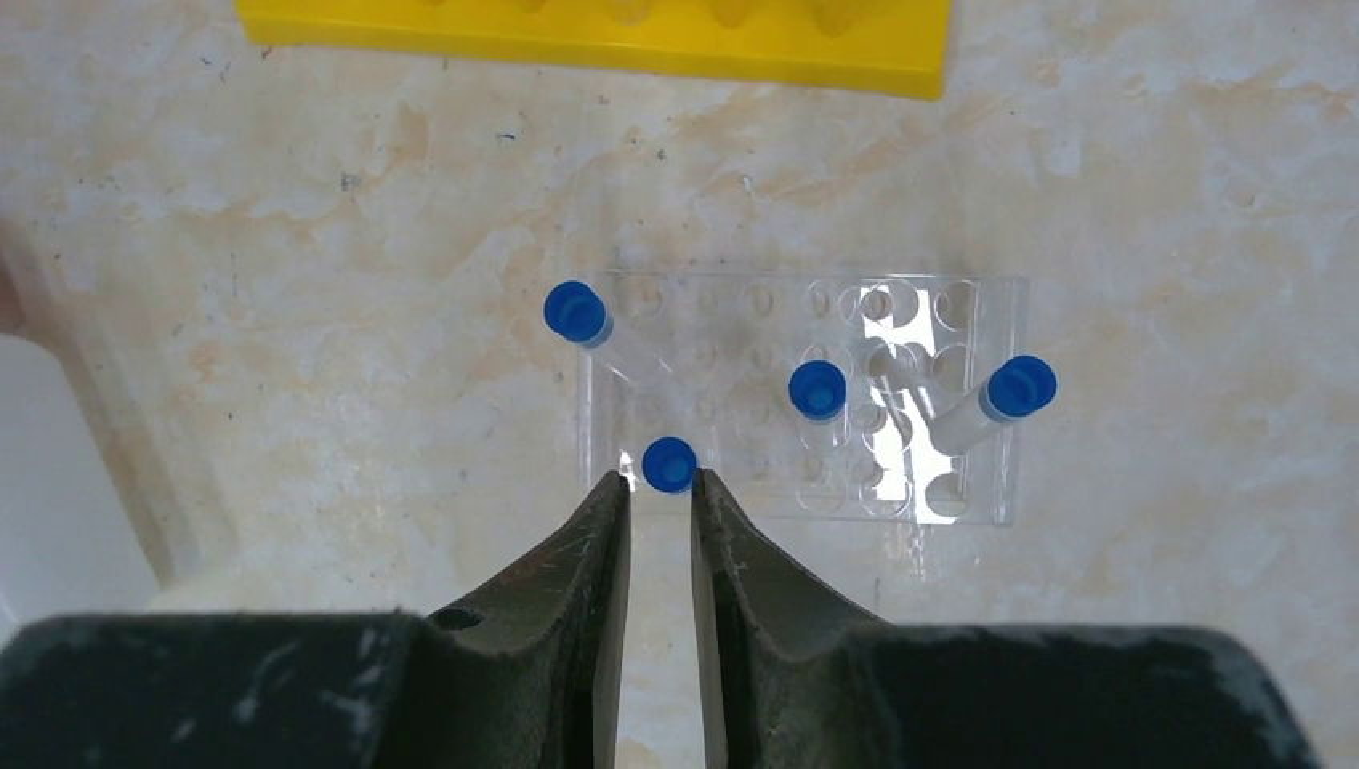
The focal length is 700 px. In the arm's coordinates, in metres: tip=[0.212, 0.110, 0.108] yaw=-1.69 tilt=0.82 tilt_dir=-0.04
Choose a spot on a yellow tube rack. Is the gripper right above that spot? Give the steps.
Yellow tube rack: pixel (842, 44)
Spot straight below the gripper: (666, 476)
Offset right in the picture ≈ 0.048 m
Offset up in the picture ≈ 0.126 m
Picture right, in the arm's axes = (cos(yaw), sin(yaw)) = (cos(-1.69), sin(-1.69)) = (-0.119, -0.993)
Picture up, in the arm's axes = (-sin(yaw), cos(yaw)) = (0.993, -0.119)
Move = offset right * picture right + offset up * picture up = 0.048 * (-0.119, -0.993) + 0.126 * (0.993, -0.119) = (0.119, -0.063) m
Target = tip + move = (0.212, 0.110) + (0.119, -0.063) = (0.331, 0.047) m
Length of the move = sqrt(0.119^2 + (-0.063)^2) = 0.135 m
Lined up (within 0.02 m)? 0.135 >= 0.02, so no
